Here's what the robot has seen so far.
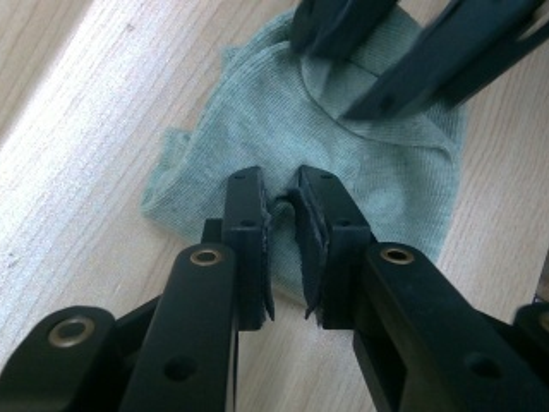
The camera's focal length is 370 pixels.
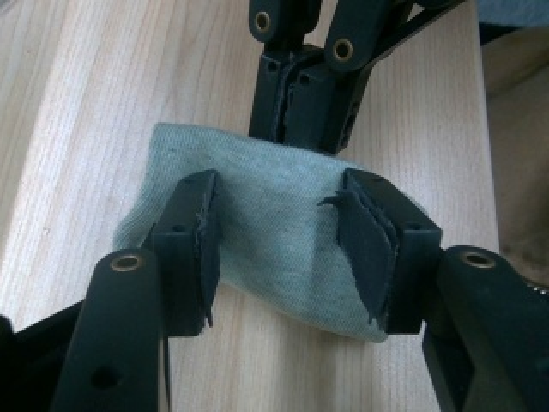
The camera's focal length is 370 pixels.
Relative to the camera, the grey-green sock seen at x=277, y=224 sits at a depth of 9.0 centimetres.
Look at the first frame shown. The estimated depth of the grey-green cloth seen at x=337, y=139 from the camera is 10.6 centimetres.
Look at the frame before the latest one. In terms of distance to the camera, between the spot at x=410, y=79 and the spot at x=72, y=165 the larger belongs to the spot at x=72, y=165.
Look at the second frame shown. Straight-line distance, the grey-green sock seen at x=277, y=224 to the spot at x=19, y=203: 10.9 centimetres.
